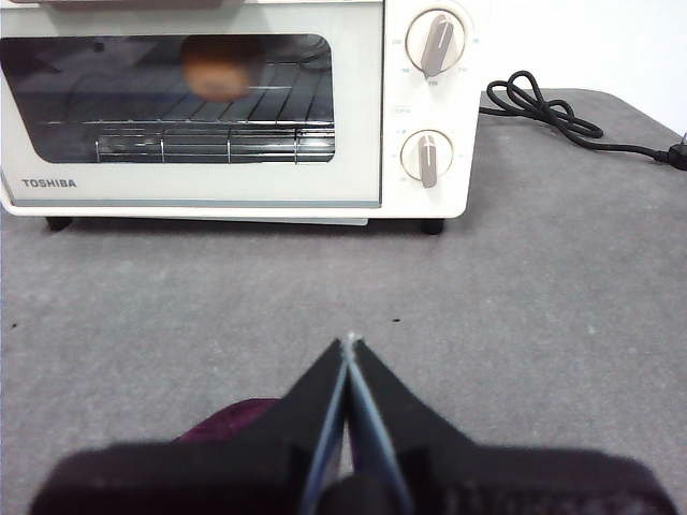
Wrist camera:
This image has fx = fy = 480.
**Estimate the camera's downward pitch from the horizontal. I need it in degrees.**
34°

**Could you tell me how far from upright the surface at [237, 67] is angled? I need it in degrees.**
6°

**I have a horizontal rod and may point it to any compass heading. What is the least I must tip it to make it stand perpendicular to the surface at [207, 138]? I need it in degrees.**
1°

